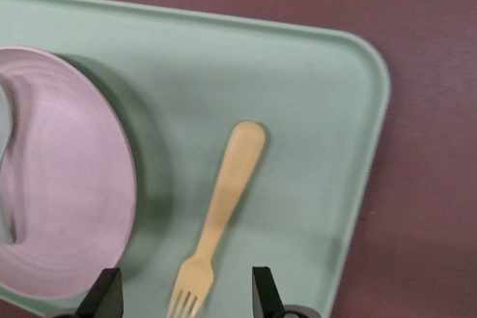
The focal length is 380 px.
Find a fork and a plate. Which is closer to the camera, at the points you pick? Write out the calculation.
Fork: pixel (245, 143), depth ~ 24.6 cm
Plate: pixel (68, 177), depth ~ 29.8 cm
Compare the depths: 24.6 < 29.8
Answer: fork
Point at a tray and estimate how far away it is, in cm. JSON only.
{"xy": [182, 73], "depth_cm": 25.6}
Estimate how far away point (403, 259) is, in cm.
23.2
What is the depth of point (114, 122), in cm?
25.2
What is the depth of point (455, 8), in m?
0.203
